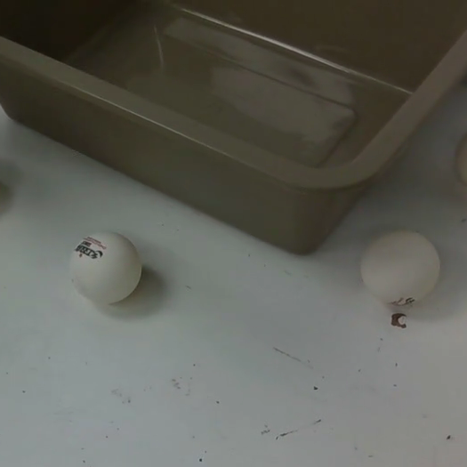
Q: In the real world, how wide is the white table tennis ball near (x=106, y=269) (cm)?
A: 3.9 cm
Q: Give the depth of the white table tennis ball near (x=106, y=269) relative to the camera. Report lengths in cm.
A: 43.2 cm
